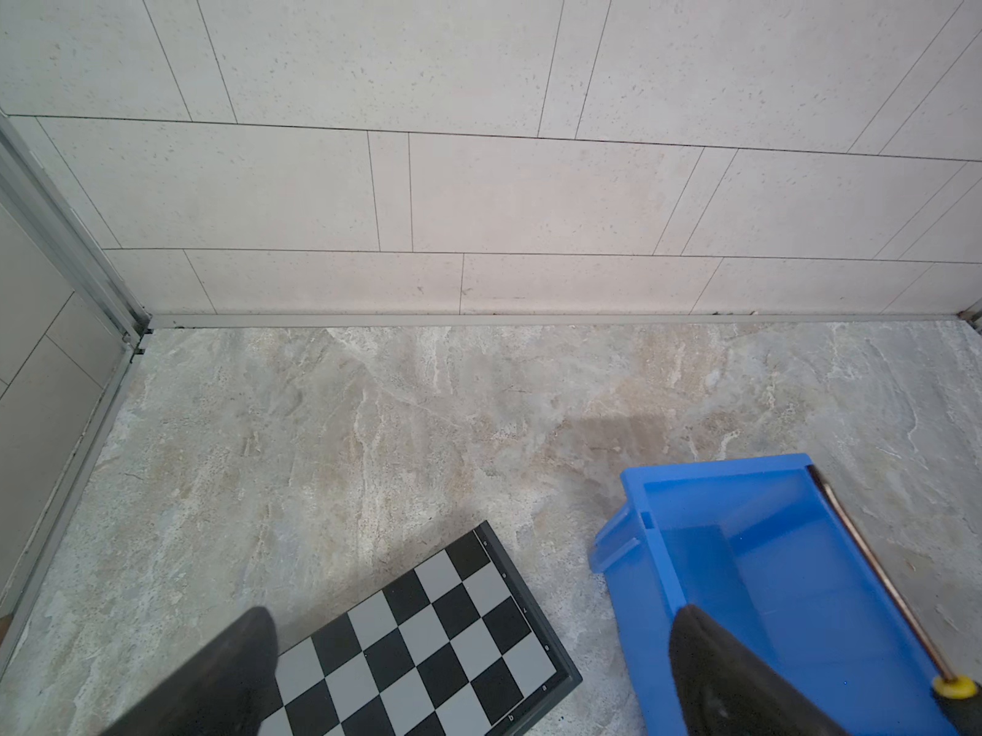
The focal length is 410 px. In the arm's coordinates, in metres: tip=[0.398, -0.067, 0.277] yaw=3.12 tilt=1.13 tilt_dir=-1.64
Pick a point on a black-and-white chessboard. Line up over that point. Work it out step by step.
Black-and-white chessboard: pixel (444, 655)
Where the gripper would land: (450, 681)
Offset right in the picture ~ -0.004 m
Offset up in the picture ~ 0.014 m
Picture right, in the arm's axes = (cos(yaw), sin(yaw)) = (cos(3.12), sin(3.12)) = (-1.000, 0.022)
Picture up, in the arm's axes = (-sin(yaw), cos(yaw)) = (-0.022, -1.000)
Move = offset right * picture right + offset up * picture up = -0.004 * (-1.000, 0.022) + 0.014 * (-0.022, -1.000) = (0.004, -0.014) m
New position = tip + move = (0.398, -0.067) + (0.004, -0.014) = (0.402, -0.081) m
Length of the move = sqrt(0.004**2 + (-0.014)**2) = 0.015 m
Lined up before the move (within 0.02 m)? 0.015 < 0.02, so yes
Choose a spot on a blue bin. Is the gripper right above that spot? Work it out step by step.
Blue bin: pixel (726, 538)
Where the gripper would land: (450, 681)
Offset right in the picture ~ 0.253 m
Offset up in the picture ~ 0.104 m
Picture right, in the arm's axes = (cos(yaw), sin(yaw)) = (cos(3.12), sin(3.12)) = (-1.000, 0.022)
Picture up, in the arm's axes = (-sin(yaw), cos(yaw)) = (-0.022, -1.000)
Move = offset right * picture right + offset up * picture up = 0.253 * (-1.000, 0.022) + 0.104 * (-0.022, -1.000) = (-0.255, -0.098) m
New position = tip + move = (0.398, -0.067) + (-0.255, -0.098) = (0.143, -0.165) m
Length of the move = sqrt((-0.255)**2 + (-0.098)**2) = 0.273 m
Lined up (within 0.02 m)? 0.273 >= 0.02, so no
